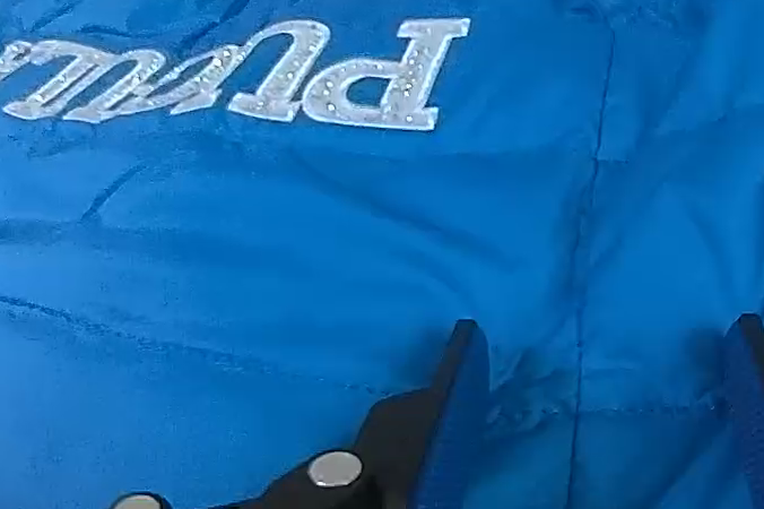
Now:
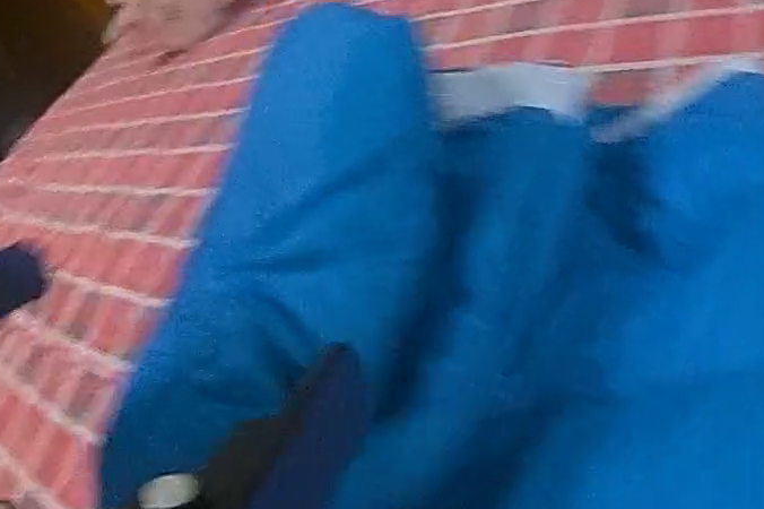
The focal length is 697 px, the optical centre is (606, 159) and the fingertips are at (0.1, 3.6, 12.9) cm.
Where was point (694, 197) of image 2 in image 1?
out of view
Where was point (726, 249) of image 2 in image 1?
[728, 10]
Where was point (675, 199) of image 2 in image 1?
out of view
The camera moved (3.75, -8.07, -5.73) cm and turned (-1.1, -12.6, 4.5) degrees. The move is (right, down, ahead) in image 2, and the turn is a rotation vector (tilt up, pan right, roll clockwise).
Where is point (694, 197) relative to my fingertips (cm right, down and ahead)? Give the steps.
In image 1: out of view, so can't triangulate
Estimated depth ≈ 25.5 cm
Right of the camera = (x - centre x) * depth / focal length = (694 - 606) * 25.5 / 697 = 3.2 cm
Down from the camera = (y - centre y) * depth / focal length = (197 - 159) * 25.5 / 697 = 1.4 cm
Offset = (right, down, depth) - fingertips = (3.2, 1.4, 25.5) - (0.1, 3.6, 12.9) = (3.1, -2.2, 12.6) cm
Between the fingers? no
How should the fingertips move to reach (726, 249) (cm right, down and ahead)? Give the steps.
In image 1: (728, 10)
Lens distortion: small
Without the rotation = (728, 10) rotated by (1.1, 12.6, -4.5) degrees = (882, -30)
Shift in y = -30 - 249 = -279 px
Pixels from centre = -30 - 159 = -189 px
Depth = (focal length * move down - pixels from centre * move ahead) / shift = (697 * (-8.07) - (-189) * (-5.73)) / (-279) = (-5624.79 - 1082.97) / (-279) = -6707.76 / (-279) = 24.0 cm
Right of the camera = (x - centre x) * depth / focal length = (726 - 606) * 24.0 / 697 = 4.1 cm
Down from the camera = (y - centre y) * depth / focal length = (249 - 159) * 24.0 / 697 = 3.1 cm
Offset = (right, down, depth) - fingertips = (4.1, 3.1, 24.0) - (0.1, 3.6, 12.9) = (4.0, -0.5, 11.1) cm
Between the fingers? no
